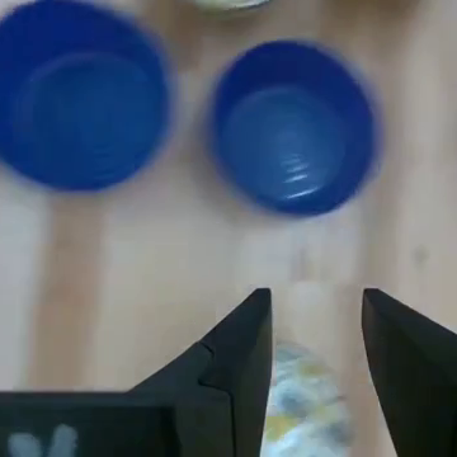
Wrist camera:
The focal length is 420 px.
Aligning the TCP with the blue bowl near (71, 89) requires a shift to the left.
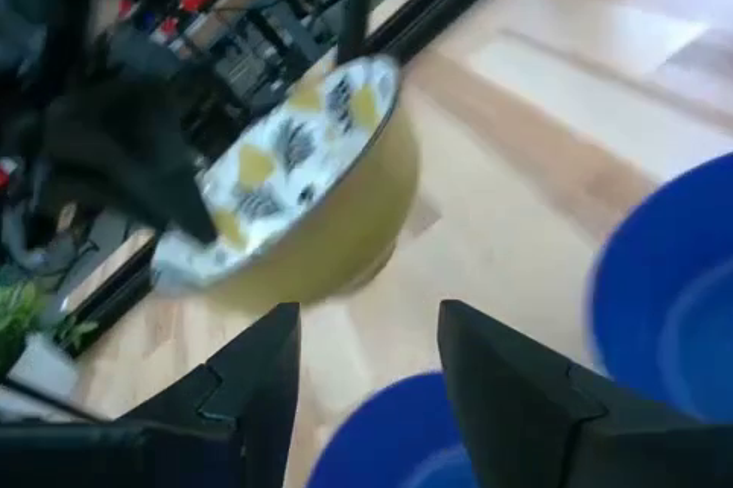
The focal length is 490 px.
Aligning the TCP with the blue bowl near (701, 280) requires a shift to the right.
